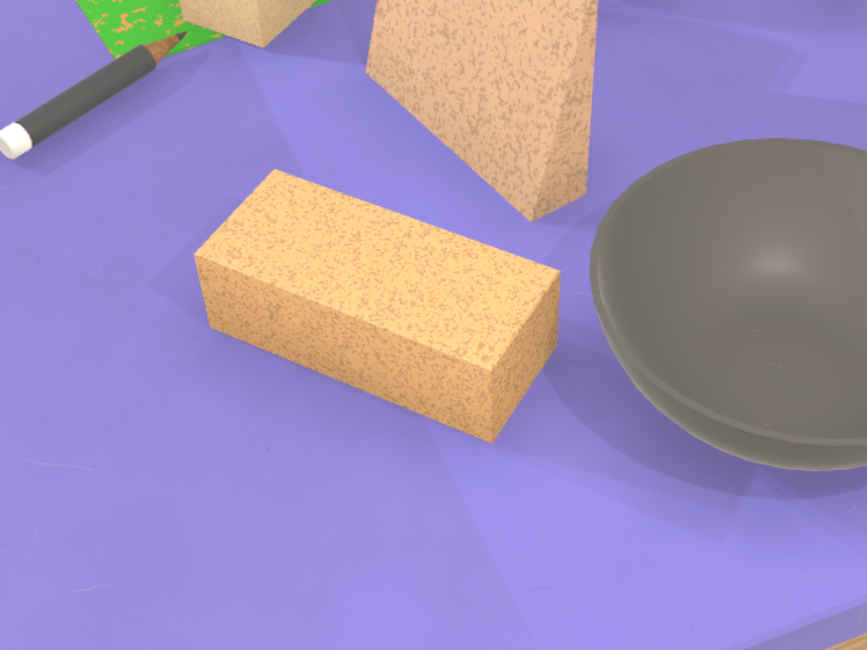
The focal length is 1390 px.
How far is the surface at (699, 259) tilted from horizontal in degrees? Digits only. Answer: 47
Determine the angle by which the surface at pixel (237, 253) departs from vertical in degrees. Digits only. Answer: 90
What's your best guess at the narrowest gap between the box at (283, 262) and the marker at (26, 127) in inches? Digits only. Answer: 5
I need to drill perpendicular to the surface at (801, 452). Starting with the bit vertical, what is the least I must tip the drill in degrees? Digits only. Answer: 74
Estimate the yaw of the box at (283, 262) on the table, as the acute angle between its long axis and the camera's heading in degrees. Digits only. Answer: 59
